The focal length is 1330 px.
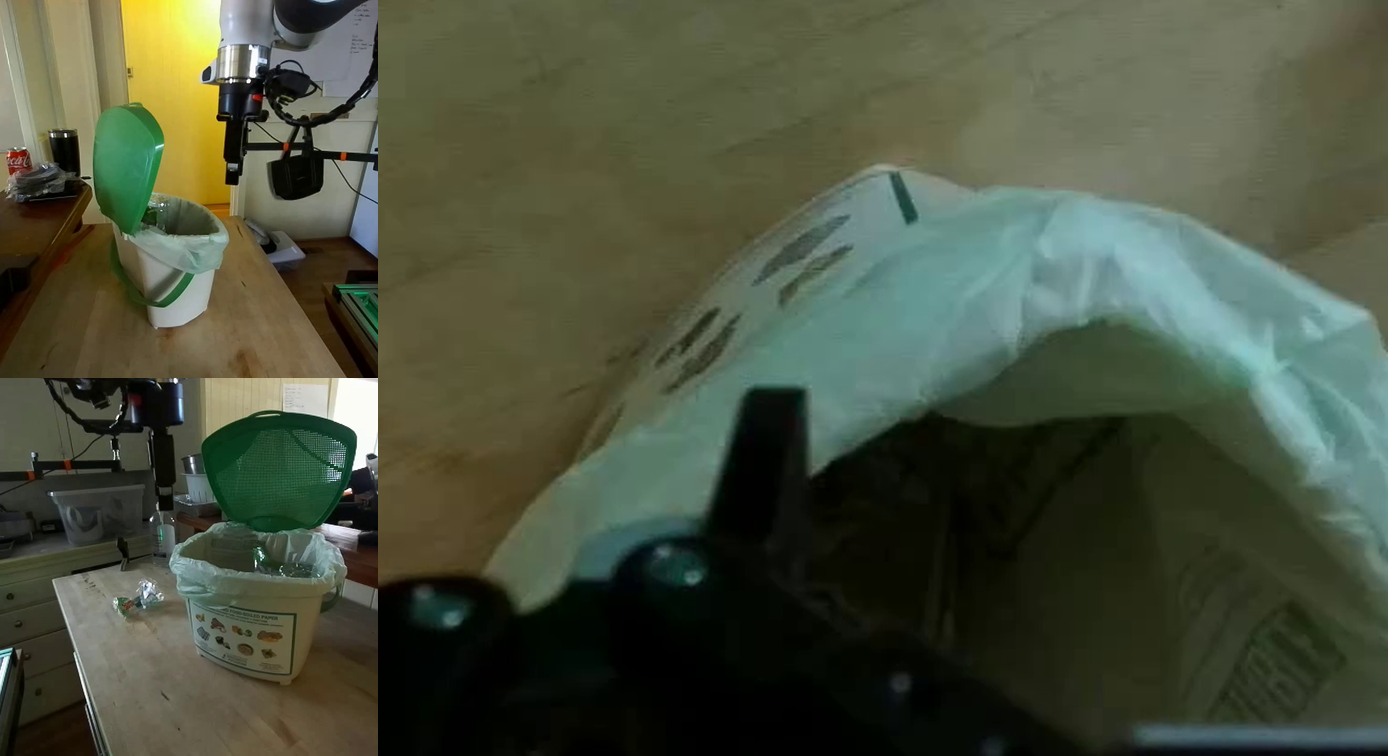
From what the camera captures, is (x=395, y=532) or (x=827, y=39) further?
(x=395, y=532)

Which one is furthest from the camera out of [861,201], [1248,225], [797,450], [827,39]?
[1248,225]

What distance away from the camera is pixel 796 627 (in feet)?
0.346

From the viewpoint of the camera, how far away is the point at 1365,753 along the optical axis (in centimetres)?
9.6

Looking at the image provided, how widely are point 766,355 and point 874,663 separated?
0.594 feet

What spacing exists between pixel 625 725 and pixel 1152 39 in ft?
1.266

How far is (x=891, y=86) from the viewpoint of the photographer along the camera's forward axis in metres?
0.449

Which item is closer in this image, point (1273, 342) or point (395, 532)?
point (1273, 342)

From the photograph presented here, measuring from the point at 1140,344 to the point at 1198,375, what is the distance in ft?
0.043

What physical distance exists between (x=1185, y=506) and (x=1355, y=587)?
0.061 meters

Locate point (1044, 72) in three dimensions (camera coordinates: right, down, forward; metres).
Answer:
(0.056, -0.106, 0.454)

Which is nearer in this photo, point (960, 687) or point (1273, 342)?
point (960, 687)

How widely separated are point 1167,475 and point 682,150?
0.203 m

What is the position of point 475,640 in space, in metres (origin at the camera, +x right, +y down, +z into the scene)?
(-0.031, 0.020, 0.105)

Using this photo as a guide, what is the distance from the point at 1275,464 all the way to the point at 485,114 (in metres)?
0.286

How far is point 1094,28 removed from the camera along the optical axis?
0.450 meters

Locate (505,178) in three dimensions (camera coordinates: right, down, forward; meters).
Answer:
(-0.126, -0.067, 0.444)

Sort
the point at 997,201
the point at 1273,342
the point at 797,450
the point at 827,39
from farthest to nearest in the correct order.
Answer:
the point at 827,39 > the point at 997,201 > the point at 1273,342 > the point at 797,450

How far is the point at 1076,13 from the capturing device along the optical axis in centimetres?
44.7

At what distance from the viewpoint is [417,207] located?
0.444 m

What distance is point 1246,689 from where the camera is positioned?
1.008 feet

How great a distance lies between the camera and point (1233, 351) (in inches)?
10.34

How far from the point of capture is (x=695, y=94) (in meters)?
0.441
